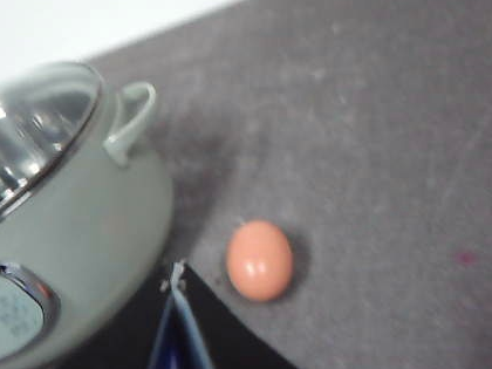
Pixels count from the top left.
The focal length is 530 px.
Q: If the centre marker had to be moved to sit on the pot at pixel (9,224), should the marker go right or left?
Options: left | right
A: left
Q: If the camera had to face the pot at pixel (9,224) squarely, which way would it rotate, left or right?
Options: right | left
A: left
